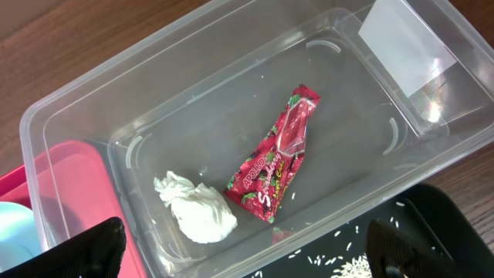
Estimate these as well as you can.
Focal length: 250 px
How far off is the red wrapper from whoever took this picture?
a. 7 centimeters
b. 45 centimeters
c. 13 centimeters
d. 24 centimeters
-> d.
How long is it, the napkin?
a. 15 centimeters
b. 8 centimeters
c. 11 centimeters
-> b.
What's the range from the camera to the napkin?
a. 21 centimeters
b. 43 centimeters
-> a.
Find the true width of the napkin.
a. 7 centimeters
b. 4 centimeters
c. 10 centimeters
-> b.
What is the distance between the napkin at column 197, row 212 and the red wrapper at column 278, row 155, measured point to point?
a. 9 centimeters
b. 4 centimeters
c. 19 centimeters
d. 39 centimeters
-> a.
